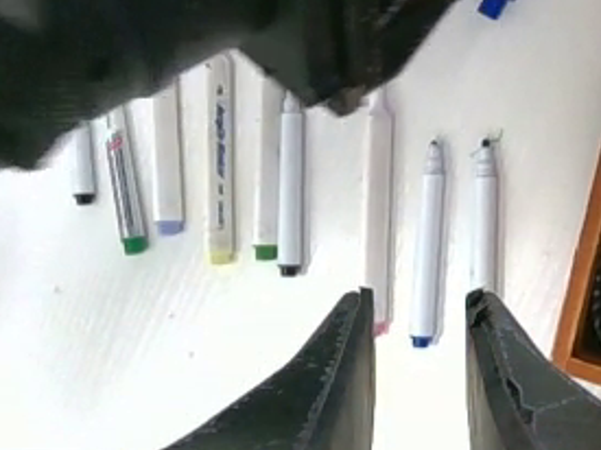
Of the spot at (248,420) and the spot at (132,51), the more distant from the viewpoint is the spot at (132,51).
The estimated depth of the spot at (525,158) from the camera is 33 centimeters.
Looking through the camera, the spot at (38,289) is about 45 centimeters away.
From the viewpoint of this photo, the spot at (130,234) is 41 centimeters away.
From where the picture was taken, the spot at (84,92) is about 21 centimeters away.
In this image, the depth of the spot at (121,178) is roughly 42 centimeters.
The distance of the spot at (38,289) from the spot at (121,178) is about 8 centimeters.
